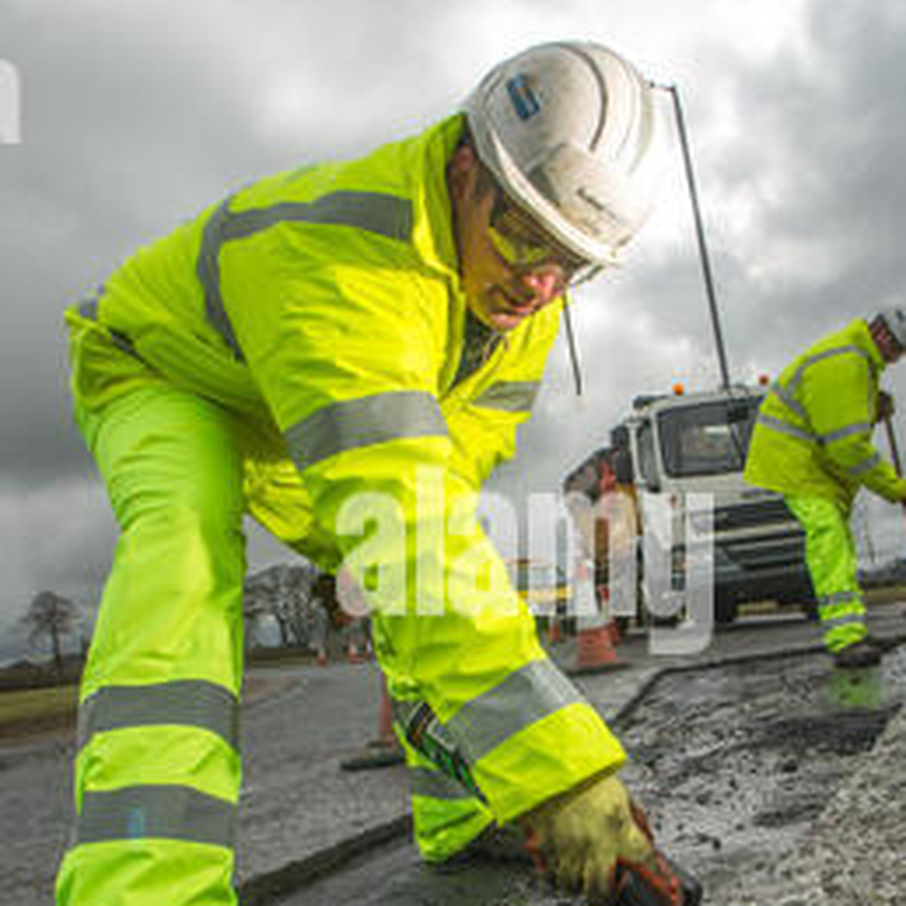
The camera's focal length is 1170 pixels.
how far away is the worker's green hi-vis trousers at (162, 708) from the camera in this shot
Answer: 1.37 m
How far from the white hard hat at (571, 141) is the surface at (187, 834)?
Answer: 1.01 m
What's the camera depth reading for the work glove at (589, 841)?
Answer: 1.22 m
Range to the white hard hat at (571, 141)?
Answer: 1.56 m
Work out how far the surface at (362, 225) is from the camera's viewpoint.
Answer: 1.45 m
